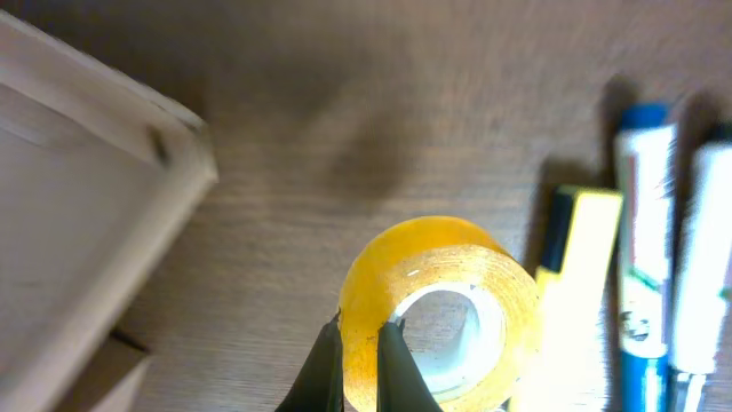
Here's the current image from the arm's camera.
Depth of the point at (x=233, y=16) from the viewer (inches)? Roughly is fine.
I'd say 6 inches.
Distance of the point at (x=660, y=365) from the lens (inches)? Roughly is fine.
6 inches.
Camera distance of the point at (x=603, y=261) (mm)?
Around 140 millimetres.
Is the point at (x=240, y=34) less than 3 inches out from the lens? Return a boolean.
false
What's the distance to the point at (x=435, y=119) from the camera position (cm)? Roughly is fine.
I'd say 15 centimetres.
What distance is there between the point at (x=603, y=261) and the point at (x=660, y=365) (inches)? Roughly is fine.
It comes to 2 inches.
